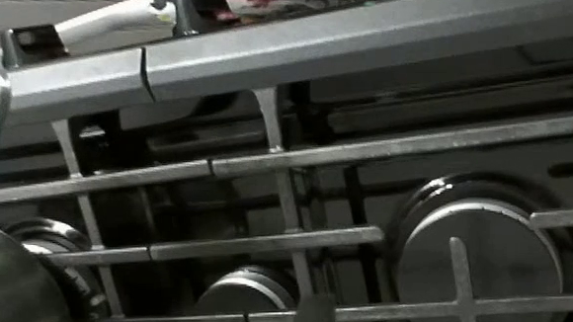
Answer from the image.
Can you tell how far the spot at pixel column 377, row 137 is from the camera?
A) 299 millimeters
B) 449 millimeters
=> B) 449 millimeters
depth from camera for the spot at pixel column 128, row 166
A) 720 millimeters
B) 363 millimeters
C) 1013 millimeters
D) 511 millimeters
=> D) 511 millimeters
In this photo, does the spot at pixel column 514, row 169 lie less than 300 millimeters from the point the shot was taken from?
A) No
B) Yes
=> A) No
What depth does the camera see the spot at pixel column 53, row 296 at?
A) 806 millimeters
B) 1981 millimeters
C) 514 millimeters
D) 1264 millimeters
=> C) 514 millimeters
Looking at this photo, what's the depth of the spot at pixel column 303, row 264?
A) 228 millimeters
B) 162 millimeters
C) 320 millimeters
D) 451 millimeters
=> D) 451 millimeters
